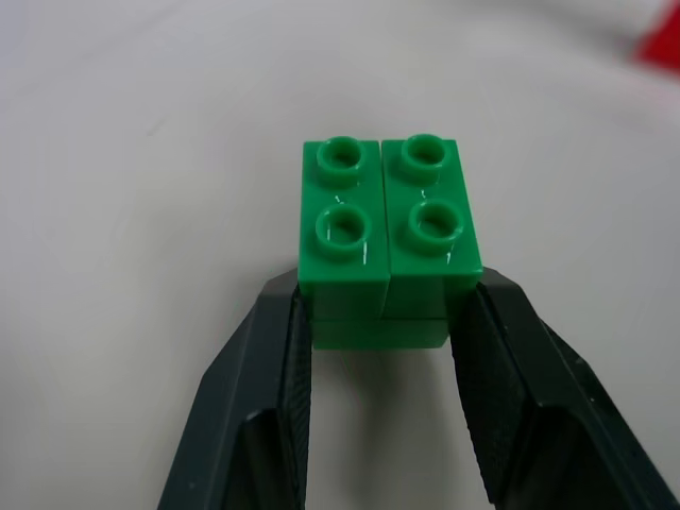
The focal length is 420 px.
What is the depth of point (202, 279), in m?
0.11
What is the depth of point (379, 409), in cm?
9.3
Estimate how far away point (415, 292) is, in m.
0.08
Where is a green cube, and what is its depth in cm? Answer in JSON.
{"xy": [343, 268], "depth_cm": 7.7}
